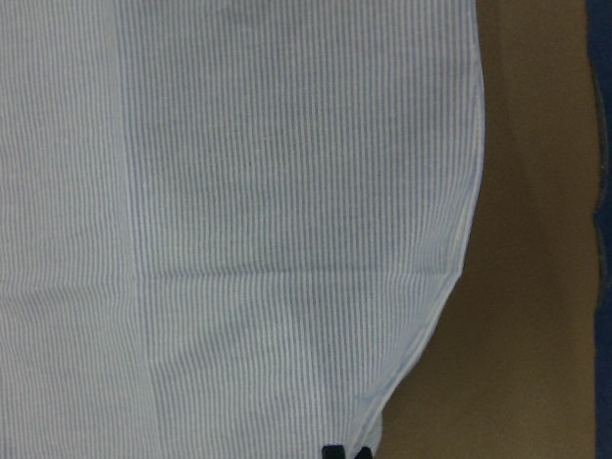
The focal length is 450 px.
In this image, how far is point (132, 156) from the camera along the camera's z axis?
0.691 feet

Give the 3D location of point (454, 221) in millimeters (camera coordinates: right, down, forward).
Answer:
(62, -3, 189)

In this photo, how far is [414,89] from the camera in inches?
7.33

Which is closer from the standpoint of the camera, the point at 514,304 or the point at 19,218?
the point at 514,304

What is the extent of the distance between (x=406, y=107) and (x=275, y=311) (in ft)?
0.347

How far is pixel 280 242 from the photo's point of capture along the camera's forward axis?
20.3 cm

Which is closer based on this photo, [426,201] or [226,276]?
[426,201]

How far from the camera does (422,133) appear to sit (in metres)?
0.188

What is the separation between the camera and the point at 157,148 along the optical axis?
209 millimetres

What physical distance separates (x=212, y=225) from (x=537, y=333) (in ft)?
0.489

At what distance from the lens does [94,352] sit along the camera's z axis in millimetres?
224

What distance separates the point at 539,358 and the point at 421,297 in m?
0.056

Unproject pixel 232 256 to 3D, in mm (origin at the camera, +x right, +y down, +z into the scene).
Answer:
(-33, 12, 207)

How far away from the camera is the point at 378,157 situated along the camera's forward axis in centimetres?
19.2

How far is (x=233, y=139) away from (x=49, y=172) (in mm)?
94

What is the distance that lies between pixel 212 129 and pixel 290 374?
0.382ft

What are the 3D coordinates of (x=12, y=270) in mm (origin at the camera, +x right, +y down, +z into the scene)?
(-147, 20, 227)

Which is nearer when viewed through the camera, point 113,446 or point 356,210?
point 356,210

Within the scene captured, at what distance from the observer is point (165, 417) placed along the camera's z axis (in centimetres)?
22.1

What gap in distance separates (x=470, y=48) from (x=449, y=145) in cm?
3.9

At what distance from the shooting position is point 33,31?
0.213m
